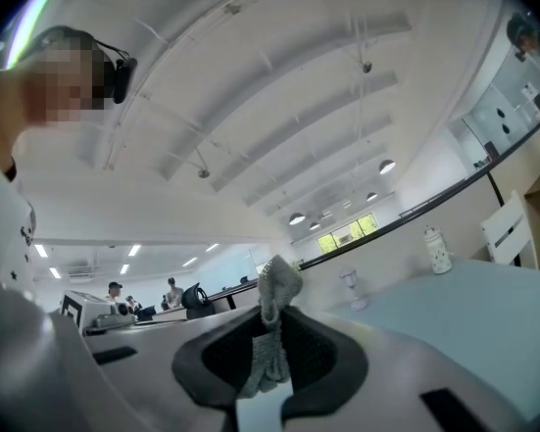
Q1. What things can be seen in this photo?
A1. There is a grey cloth held in a black gripper, a pale blue-green tabletop, a white patterned container, a white chair, hanging lamps and several people.

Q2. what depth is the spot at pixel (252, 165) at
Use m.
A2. 3.45

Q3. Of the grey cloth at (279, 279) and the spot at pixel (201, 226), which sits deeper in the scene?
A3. spot at pixel (201, 226)

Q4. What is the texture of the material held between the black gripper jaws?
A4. Bumpy and knit-like

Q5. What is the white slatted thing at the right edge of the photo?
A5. A white chair

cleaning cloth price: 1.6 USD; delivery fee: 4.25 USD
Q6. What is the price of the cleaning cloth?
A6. The cleaning cloth costs 1.6 USD.

